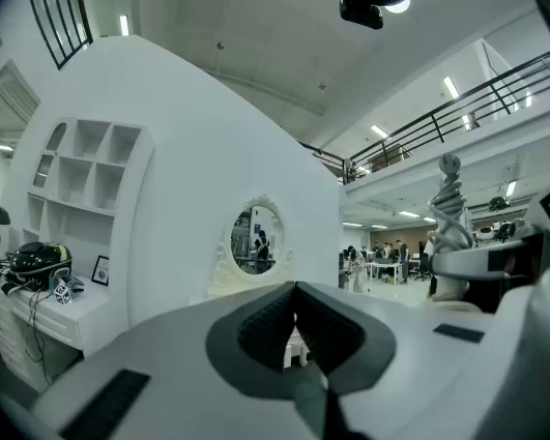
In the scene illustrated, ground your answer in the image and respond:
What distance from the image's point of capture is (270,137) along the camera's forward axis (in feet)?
4.845

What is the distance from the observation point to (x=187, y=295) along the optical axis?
3.436 feet

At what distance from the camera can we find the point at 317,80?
345.8 centimetres

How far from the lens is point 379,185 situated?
2830 mm

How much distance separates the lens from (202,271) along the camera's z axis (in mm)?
1115

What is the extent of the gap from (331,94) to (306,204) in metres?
4.738

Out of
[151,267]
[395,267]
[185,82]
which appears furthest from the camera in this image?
[395,267]

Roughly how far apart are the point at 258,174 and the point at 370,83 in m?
4.447

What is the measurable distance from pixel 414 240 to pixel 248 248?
22.981 ft

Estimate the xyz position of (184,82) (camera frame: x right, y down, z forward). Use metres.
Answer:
(-1.015, -1.437, 1.193)

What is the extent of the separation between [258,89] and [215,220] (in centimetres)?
511.9

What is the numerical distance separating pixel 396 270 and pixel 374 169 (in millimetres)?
3509

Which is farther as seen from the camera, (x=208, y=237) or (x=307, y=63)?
(x=307, y=63)

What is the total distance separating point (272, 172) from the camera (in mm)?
1429

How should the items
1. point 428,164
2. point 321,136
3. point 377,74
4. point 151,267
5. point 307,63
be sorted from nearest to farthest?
point 151,267 < point 428,164 < point 377,74 < point 307,63 < point 321,136

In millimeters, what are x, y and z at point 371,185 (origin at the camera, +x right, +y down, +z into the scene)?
(2143, -738, 3026)

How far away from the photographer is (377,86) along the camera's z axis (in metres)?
2.689

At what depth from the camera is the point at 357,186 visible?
10.828 feet

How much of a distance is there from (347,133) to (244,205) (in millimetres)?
5361

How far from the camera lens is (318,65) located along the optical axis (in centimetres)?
299.2

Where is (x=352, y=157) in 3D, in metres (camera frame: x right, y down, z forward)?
(2.089, -1.668, 3.677)

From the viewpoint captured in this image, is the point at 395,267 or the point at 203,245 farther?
the point at 395,267

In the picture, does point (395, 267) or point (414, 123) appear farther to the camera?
point (395, 267)
